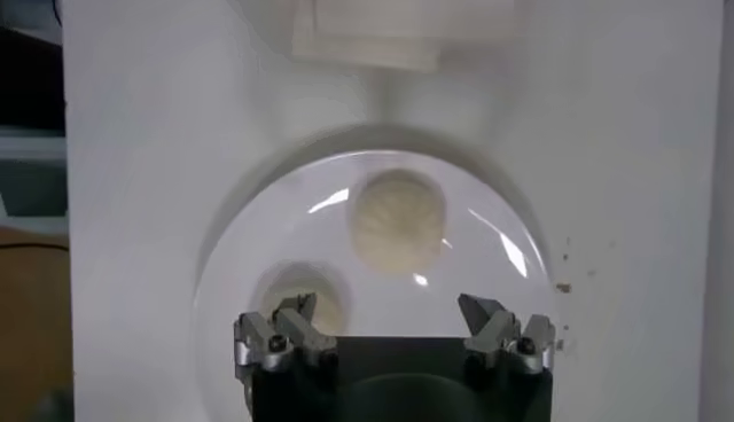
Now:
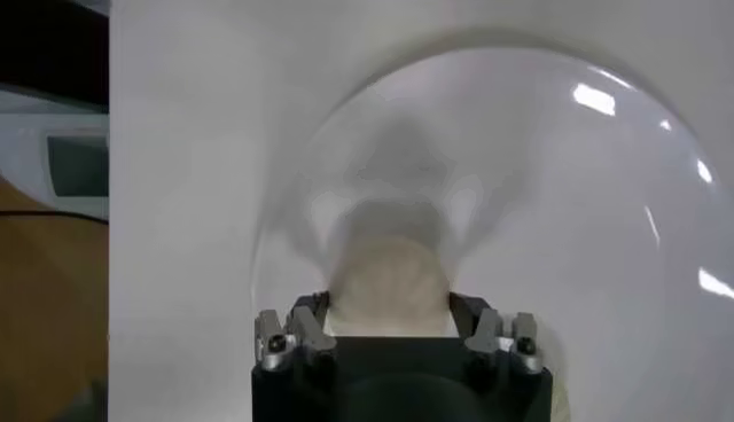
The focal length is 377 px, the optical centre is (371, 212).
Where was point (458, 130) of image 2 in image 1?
[351, 206]
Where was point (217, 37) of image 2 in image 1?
[159, 131]
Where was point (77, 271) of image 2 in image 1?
[33, 284]
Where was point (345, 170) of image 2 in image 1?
[265, 240]
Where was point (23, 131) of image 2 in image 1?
out of view
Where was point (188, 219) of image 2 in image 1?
[142, 277]
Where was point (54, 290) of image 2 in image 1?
[9, 304]
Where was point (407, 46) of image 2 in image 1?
[314, 137]
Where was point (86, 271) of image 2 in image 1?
[43, 283]
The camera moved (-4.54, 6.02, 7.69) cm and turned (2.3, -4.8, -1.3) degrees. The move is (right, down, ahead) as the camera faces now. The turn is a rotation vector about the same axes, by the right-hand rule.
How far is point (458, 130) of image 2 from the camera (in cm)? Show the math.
In image 1: (351, 206)
Lens distortion: small
With the camera's turn undone = (351, 206) rotated by (-2.3, 4.8, 1.3) degrees = (383, 221)
Parallax in y = 221 - 130 = 91 px
Pixels from centre = 221 - 212 = 9 px
Depth = (focal length × move down - pixels from centre × move ahead) / parallax = (377 × 6.02 - 9 × 7.69) / 91 = (2269.54 - 69.21) / 91 = 2200.33 / 91 = 24.2 cm
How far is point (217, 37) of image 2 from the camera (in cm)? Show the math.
In image 1: (159, 131)
Lens distortion: small
With the camera's turn undone = (159, 131) rotated by (-2.3, 4.8, 1.3) degrees = (202, 146)
Parallax in y = 146 - 37 = 109 px
Pixels from centre = 146 - 212 = -66 px
Depth = (focal length × move down - pixels from centre × move ahead) / parallax = (377 × 6.02 - (-66) × 7.69) / 109 = (2269.54 - (-507.54)) / 109 = 2777.08 / 109 = 25.5 cm
